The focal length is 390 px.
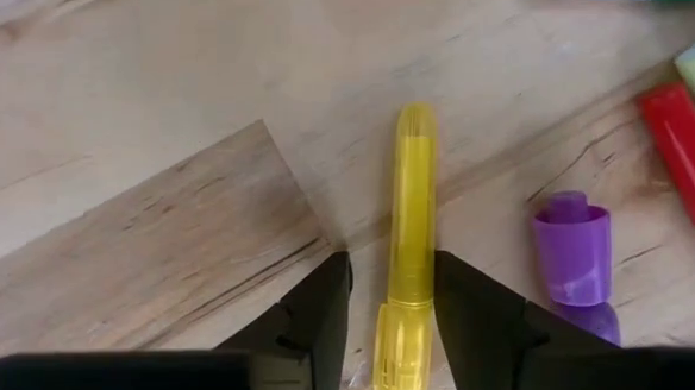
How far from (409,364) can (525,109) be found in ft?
0.219

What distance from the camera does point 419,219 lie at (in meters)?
0.088

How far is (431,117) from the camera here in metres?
0.088

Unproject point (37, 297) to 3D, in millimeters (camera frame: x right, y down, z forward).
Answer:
(-73, 24, 91)

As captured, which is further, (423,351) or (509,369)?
(423,351)

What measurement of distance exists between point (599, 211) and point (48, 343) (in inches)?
5.27

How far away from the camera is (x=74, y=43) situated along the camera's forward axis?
83mm

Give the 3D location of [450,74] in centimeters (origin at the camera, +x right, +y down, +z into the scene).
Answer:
(2.4, -2.8, 8.8)

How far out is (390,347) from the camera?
0.091 meters

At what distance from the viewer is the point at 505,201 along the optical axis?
3.53 inches

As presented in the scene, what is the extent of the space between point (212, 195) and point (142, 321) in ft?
0.111

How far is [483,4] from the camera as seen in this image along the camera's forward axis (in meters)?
0.086

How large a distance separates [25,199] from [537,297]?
123 millimetres

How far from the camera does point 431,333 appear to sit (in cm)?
9.3

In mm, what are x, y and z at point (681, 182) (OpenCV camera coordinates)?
(82, -3, 91)

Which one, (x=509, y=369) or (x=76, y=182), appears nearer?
(x=509, y=369)

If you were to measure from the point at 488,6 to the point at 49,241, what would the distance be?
0.373 ft

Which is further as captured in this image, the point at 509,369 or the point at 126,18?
the point at 126,18

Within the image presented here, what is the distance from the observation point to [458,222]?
0.090 meters

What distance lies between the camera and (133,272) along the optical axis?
89 mm
